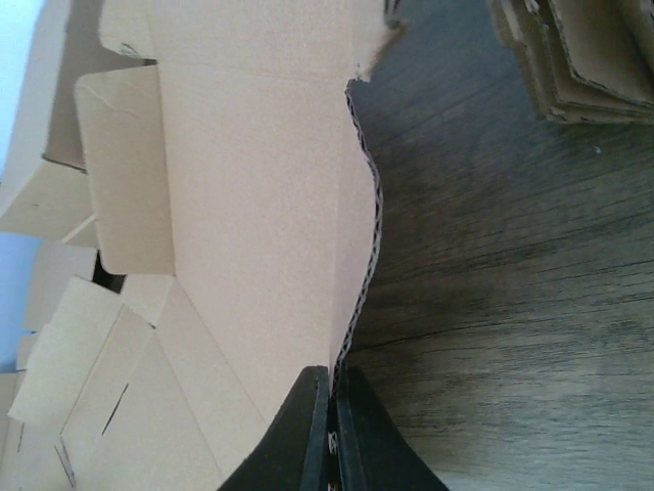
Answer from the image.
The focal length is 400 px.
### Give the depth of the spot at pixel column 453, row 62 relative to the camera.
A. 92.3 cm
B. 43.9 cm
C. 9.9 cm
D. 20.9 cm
D

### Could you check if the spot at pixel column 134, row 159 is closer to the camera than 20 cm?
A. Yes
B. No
B

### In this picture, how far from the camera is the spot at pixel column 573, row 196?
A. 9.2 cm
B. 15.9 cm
B

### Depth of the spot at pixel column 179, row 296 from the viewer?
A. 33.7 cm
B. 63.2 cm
A

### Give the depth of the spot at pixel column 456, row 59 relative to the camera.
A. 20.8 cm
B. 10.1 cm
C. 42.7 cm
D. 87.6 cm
A

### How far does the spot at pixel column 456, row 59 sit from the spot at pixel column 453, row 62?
0.2 cm.

